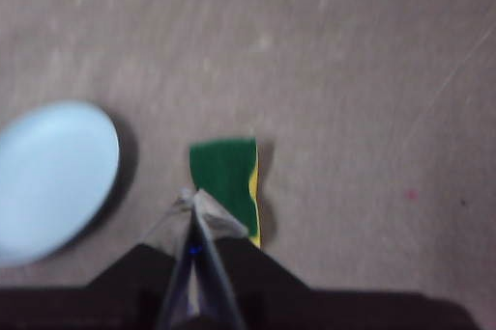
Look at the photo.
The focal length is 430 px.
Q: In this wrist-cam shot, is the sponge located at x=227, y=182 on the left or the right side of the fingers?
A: Right
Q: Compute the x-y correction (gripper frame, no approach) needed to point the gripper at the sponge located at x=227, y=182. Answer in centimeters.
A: Right by 3.1 centimeters, then down by 12.4 centimeters
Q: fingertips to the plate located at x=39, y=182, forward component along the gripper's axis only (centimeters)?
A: 33.1 centimeters
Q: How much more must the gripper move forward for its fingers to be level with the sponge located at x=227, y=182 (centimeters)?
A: 23.3 centimeters
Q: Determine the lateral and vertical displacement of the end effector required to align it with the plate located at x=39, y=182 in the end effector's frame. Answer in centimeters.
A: Left by 17.9 centimeters, then down by 17.8 centimeters
